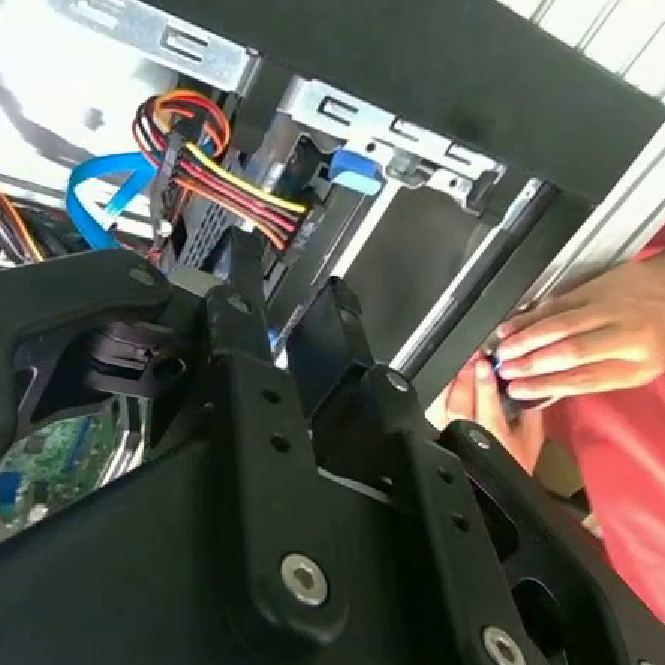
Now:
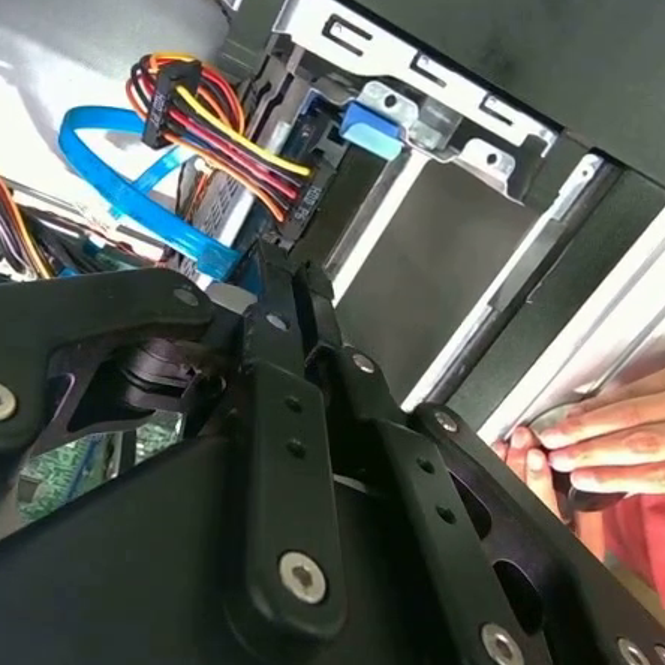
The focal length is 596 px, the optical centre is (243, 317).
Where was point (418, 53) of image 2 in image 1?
[396, 118]
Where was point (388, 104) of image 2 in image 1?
[369, 149]
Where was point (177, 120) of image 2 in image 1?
[185, 168]
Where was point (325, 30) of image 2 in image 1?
[320, 108]
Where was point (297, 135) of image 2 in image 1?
[290, 173]
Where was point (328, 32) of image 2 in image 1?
[322, 109]
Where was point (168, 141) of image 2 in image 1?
[178, 184]
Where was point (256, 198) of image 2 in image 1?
[257, 225]
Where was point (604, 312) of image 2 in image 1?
hidden
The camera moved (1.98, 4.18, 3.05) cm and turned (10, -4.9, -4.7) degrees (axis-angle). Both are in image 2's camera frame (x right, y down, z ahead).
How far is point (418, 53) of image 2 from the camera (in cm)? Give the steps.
Same point in image 1: (396, 118)
Lens distortion: small
With the camera's turn undone = (396, 118) rotated by (-10, 4.9, 4.7) degrees = (456, 239)
Parallax in y = 239 − 53 = 186 px
Pixels from centre = 239 − 317 = -78 px
Depth = (focal length × move down − pixels from centre × move ahead) ÷ parallax = (596 × 4.18 − (-78) × 3.05) ÷ 186 = (2491.28 − (-237.9)) ÷ 186 = 2729.18 ÷ 186 = 14.7 cm
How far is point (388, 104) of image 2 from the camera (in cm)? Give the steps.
Same point in image 1: (369, 149)
Lens distortion: small
With the camera's turn undone = (369, 149) rotated by (-10, 4.9, 4.7) degrees = (428, 267)
Parallax in y = 267 − 104 = 163 px
Pixels from centre = 267 − 317 = -50 px
Depth = (focal length × move down − pixels from centre × move ahead) ÷ parallax = (596 × 4.18 − (-50) × 3.05) ÷ 163 = (2491.28 − (-152.5)) ÷ 163 = 2643.78 ÷ 163 = 16.2 cm
